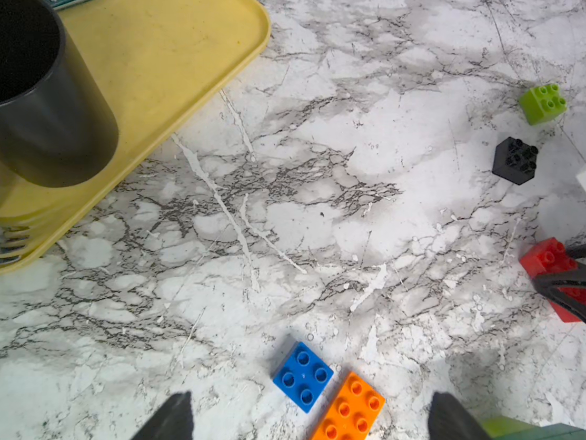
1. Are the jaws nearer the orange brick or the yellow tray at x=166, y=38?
The orange brick.
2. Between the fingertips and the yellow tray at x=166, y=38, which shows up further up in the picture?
The yellow tray at x=166, y=38.
